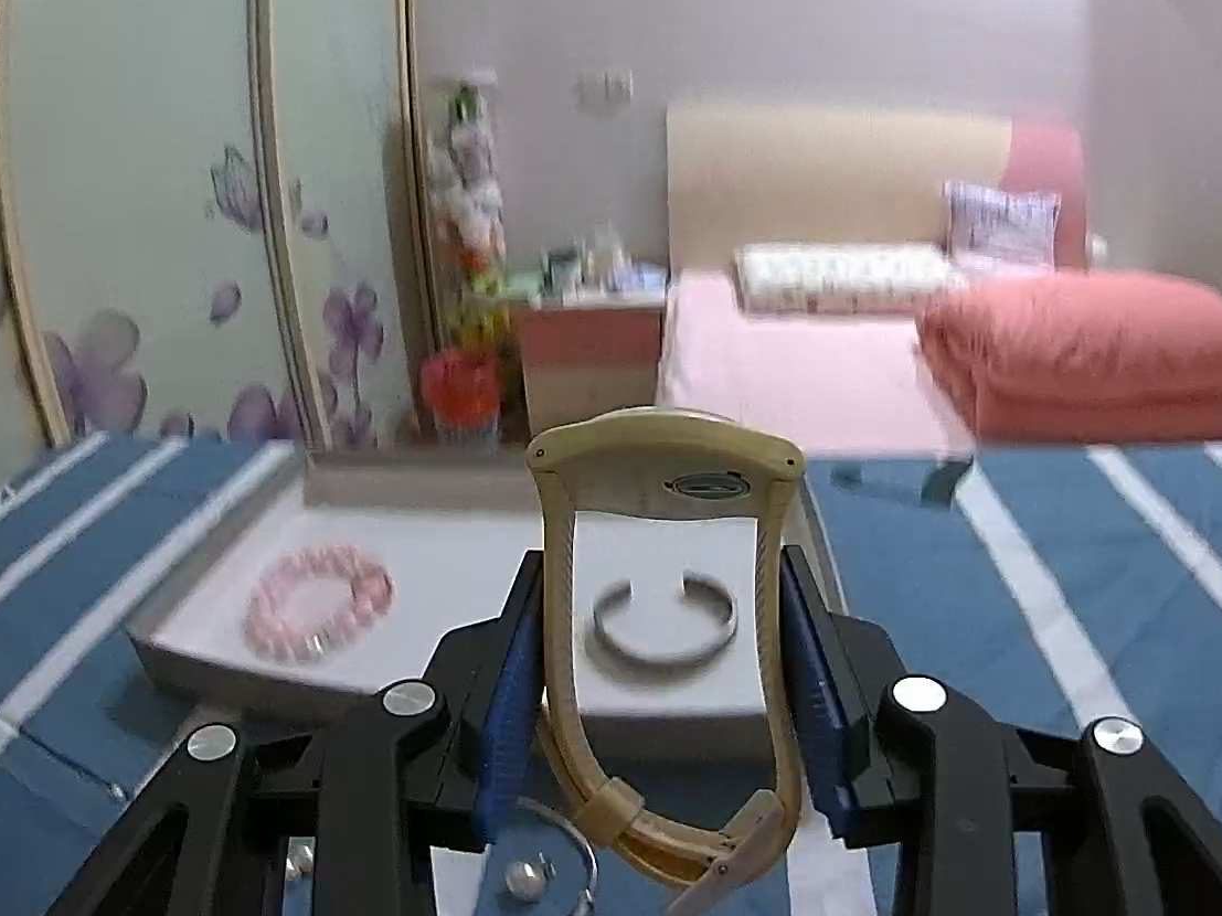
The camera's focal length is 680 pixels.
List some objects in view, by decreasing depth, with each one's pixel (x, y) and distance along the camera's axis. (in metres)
- red bucket: [460, 389]; 2.001 m
- white patterned pillow: [1017, 229]; 1.981 m
- white patterned pillow: [806, 278]; 1.841 m
- silver bangle: [707, 590]; 0.328 m
- pink bead bracelet: [268, 632]; 0.285 m
- silver ball: [527, 881]; 0.177 m

